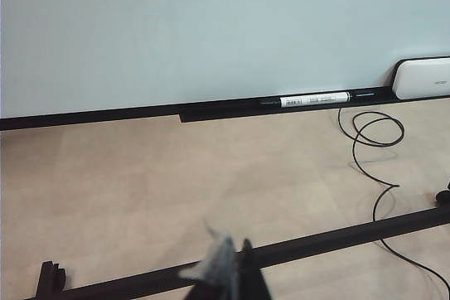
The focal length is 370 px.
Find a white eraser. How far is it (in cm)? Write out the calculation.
Pixel: (433, 76)
Edge pixels: (431, 57), (434, 97)
Size in pixels = √((434 - 431)² + (97 - 57)²) = 40 px
Actual size ≈ 6.3 cm
Distance from the camera = focal length · actual size / size in pixels = 370 · 6.3 / 40 = 58.3 cm
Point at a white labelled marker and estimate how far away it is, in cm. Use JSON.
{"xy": [313, 99], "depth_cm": 54.0}
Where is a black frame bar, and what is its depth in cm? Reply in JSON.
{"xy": [373, 229], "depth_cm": 79.5}
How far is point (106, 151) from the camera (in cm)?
141.4
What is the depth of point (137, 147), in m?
1.441
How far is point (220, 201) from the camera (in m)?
1.249
